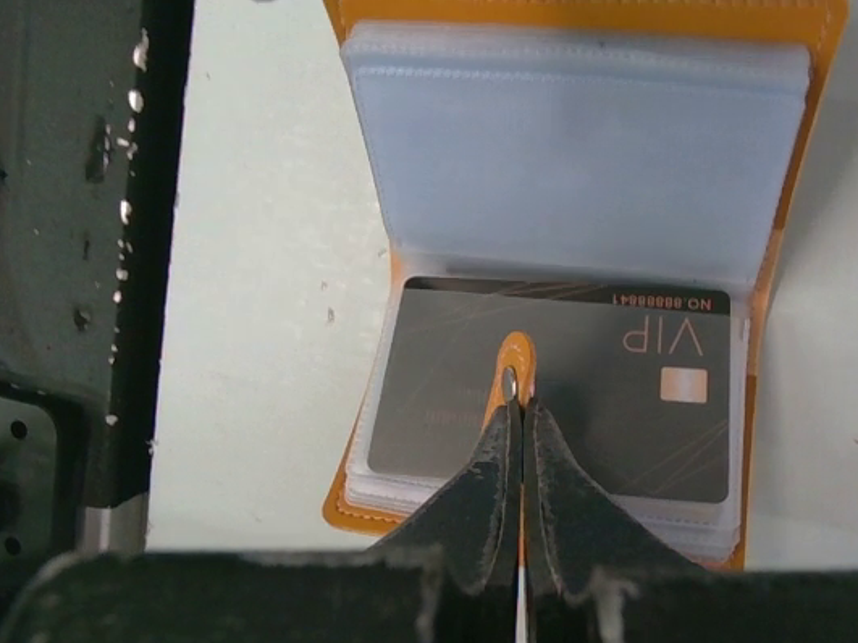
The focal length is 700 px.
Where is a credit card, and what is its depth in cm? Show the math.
Location: (635, 341)
Edge pixels: (384, 372), (729, 398)
Size in the image = sqrt((729 - 384)^2 + (398 - 372)^2) = 346 px
True size ≈ 8.4 cm
Distance from the camera = focal length * true size / size in the image = 700 * 8.4 / 346 = 17.0 cm
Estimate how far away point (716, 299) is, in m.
0.17
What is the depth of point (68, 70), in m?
0.21
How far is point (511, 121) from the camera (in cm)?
14.9
